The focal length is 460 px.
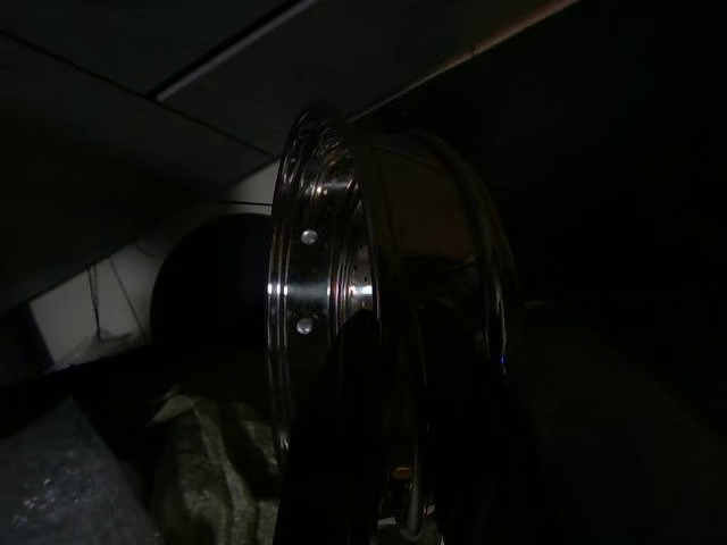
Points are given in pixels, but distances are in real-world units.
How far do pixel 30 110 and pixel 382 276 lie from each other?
0.319m

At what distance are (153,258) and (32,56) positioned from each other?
1.562 feet

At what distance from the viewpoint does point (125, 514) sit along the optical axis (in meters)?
0.349

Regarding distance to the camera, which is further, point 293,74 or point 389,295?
point 293,74

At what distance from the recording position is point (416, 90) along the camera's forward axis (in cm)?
58.6

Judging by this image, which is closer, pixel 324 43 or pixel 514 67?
pixel 324 43

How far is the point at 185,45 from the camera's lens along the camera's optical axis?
308 millimetres

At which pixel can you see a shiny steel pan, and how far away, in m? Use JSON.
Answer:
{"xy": [341, 308], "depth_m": 0.222}

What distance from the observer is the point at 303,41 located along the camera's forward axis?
1.193 feet

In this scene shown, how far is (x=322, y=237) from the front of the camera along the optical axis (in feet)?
0.729

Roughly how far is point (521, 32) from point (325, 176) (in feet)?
1.582

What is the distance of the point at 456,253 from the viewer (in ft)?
0.360

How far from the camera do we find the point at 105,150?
1.266ft

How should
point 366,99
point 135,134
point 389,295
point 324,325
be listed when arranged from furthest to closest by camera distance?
1. point 366,99
2. point 135,134
3. point 324,325
4. point 389,295

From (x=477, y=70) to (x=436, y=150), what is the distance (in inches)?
19.87

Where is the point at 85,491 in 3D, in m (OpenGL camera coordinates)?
(-0.212, -0.168, -0.337)

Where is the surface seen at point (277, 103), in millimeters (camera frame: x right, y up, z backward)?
(-88, 161, -444)

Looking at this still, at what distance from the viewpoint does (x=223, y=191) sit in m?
0.645
